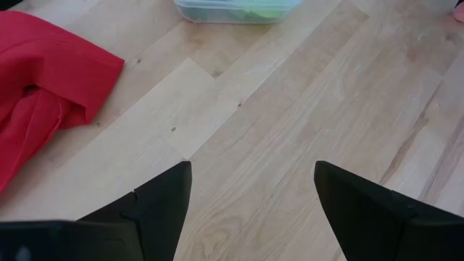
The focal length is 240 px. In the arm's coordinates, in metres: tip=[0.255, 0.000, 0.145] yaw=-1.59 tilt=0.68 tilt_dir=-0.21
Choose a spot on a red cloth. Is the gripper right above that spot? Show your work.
Red cloth: pixel (52, 61)
Spot straight below the gripper: (222, 194)
Error right in the image ≈ -0.172 m
Error up in the image ≈ 0.121 m
Image right, in the arm's axes = (cos(yaw), sin(yaw)) = (cos(-1.59), sin(-1.59)) = (-0.019, -1.000)
Image up, in the arm's axes = (-sin(yaw), cos(yaw)) = (1.000, -0.019)
Move = error right × image right + error up × image up = -0.172 × (-0.019, -1.000) + 0.121 × (1.000, -0.019) = (0.124, 0.170) m
Goal = tip + move = (0.255, 0.000) + (0.124, 0.170) = (0.379, 0.170) m
Distance to move = √(0.124² + 0.170²) = 0.210 m
Lined up (within 0.02 m)? 0.210 ≥ 0.02, so no
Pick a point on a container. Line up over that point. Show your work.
Container: pixel (255, 14)
Spot straight below the gripper: (222, 194)
Error right in the image ≈ 0.038 m
Error up in the image ≈ 0.223 m
Image right, in the arm's axes = (cos(yaw), sin(yaw)) = (cos(-1.59), sin(-1.59)) = (-0.019, -1.000)
Image up, in the arm's axes = (-sin(yaw), cos(yaw)) = (1.000, -0.019)
Move = error right × image right + error up × image up = 0.038 × (-0.019, -1.000) + 0.223 × (1.000, -0.019) = (0.222, -0.042) m
Goal = tip + move = (0.255, 0.000) + (0.222, -0.042) = (0.477, -0.042) m
Distance to move = √(0.222² + (-0.042)²) = 0.226 m
Lined up already (within 0.02 m)? 0.226 ≥ 0.02, so no
